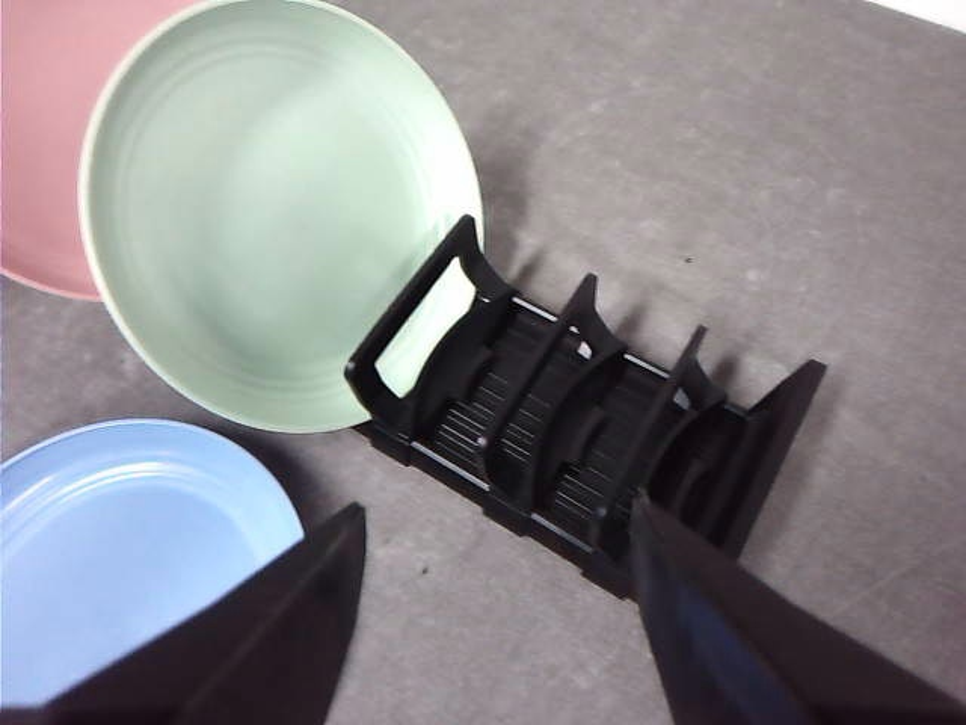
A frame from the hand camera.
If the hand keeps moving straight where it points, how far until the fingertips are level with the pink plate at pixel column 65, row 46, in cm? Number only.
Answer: 29.9
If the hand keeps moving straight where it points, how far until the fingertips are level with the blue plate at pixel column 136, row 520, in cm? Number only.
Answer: 18.8
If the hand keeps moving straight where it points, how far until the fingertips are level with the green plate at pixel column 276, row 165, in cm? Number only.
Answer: 23.9
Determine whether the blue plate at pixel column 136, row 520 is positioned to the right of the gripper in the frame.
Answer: No.
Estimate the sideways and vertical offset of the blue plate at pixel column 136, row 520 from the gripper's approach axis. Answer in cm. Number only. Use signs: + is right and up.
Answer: (-18.1, -12.8)
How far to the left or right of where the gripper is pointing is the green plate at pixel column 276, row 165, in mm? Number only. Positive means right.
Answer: -106
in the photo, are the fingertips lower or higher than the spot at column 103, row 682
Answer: Higher.
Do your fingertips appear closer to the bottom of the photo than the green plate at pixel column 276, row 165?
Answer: Yes.
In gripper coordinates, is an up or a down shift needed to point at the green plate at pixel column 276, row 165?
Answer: up
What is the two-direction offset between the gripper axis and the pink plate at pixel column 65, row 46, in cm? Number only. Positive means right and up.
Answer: (-23.1, 9.7)
